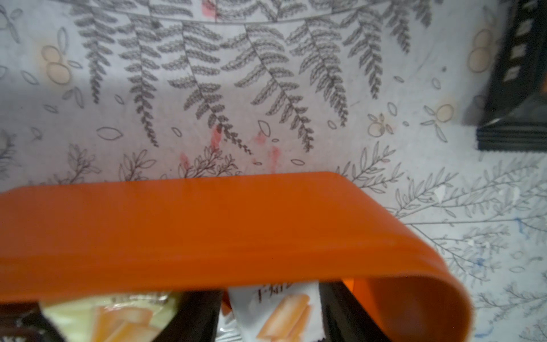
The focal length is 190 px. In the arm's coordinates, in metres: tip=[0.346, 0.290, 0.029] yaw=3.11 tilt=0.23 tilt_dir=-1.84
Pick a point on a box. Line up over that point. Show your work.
Box: pixel (207, 231)
Where the gripper would land: (270, 260)
Gap right in the image: about -0.019 m
Gap up in the image: about 0.045 m
Image right, in the arm's axes = (cos(yaw), sin(yaw)) = (cos(3.11), sin(3.11)) = (-1.000, 0.032)
Image up, in the arm's axes = (-sin(yaw), cos(yaw)) = (-0.032, -1.000)
Move = gap right * image right + gap up * image up = -0.019 * (-1.000, 0.032) + 0.045 * (-0.032, -1.000) = (0.018, -0.046) m
Goal = tip + move = (0.346, 0.290) + (0.018, -0.046) = (0.364, 0.244) m
Length of the move = sqrt(0.018^2 + (-0.046)^2) = 0.049 m
Already lined up (within 0.02 m)? 0.049 >= 0.02, so no
